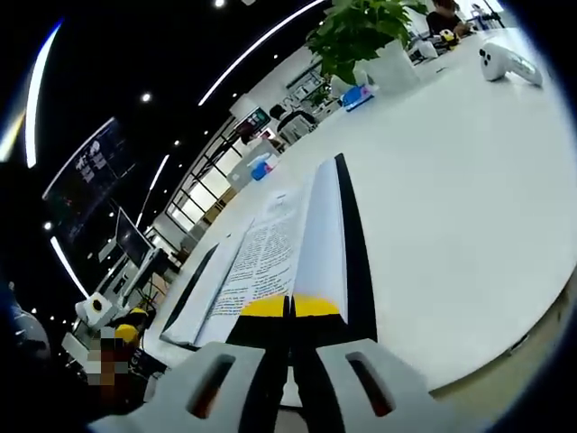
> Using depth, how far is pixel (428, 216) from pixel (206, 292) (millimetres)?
328 millimetres
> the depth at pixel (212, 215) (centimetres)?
561 centimetres
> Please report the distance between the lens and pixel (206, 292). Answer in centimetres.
29 centimetres
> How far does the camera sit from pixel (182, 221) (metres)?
5.41 metres
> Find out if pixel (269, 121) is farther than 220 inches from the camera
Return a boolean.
false
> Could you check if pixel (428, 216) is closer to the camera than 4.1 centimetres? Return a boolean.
false
